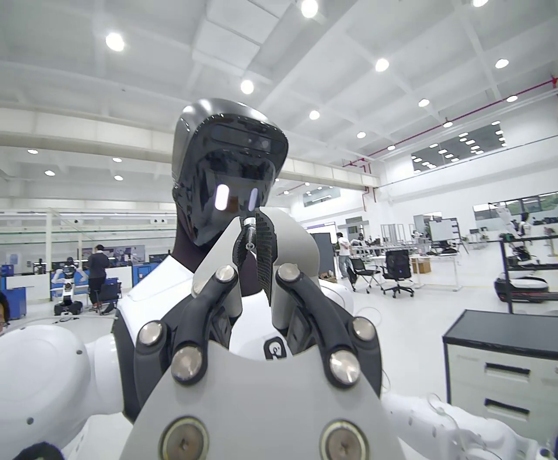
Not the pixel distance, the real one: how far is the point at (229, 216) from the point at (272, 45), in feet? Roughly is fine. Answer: 14
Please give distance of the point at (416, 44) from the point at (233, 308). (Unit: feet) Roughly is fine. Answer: 16
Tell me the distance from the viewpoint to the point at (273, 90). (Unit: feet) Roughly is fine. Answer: 13
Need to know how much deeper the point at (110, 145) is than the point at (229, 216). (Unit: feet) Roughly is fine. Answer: 12
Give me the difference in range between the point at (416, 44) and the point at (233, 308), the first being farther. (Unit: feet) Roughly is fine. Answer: 10
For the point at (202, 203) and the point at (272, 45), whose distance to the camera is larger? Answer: point at (272, 45)
